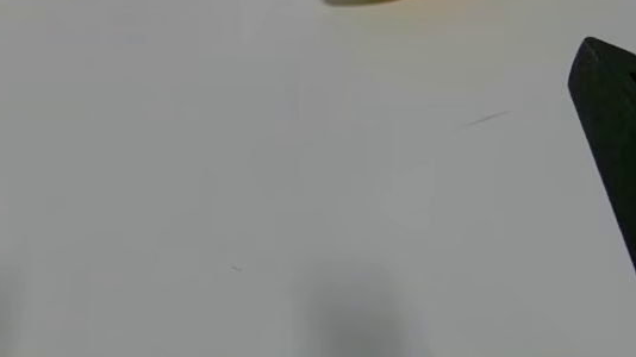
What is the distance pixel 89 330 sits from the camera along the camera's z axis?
0.210 meters

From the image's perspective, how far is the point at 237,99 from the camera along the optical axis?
277 millimetres

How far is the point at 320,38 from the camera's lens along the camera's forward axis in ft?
1.000

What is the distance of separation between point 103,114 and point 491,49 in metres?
0.151

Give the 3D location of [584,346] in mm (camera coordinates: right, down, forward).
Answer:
(69, 44, 222)

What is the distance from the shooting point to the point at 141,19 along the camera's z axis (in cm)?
30.6

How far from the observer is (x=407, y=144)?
0.881 feet

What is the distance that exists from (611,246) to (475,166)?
1.81 inches

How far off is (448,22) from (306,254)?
13.3cm

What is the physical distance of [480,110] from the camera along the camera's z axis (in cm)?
28.4

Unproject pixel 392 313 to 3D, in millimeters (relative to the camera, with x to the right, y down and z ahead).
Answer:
(19, 37, 223)

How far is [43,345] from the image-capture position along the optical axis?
20.5 centimetres

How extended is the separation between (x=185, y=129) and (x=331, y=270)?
7.5 cm

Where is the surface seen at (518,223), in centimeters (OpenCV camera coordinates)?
(6.0, 1.3, 25.0)

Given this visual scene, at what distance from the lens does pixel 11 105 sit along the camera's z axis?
266 millimetres

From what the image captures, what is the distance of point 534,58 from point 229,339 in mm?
167

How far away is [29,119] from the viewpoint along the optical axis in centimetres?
26.2
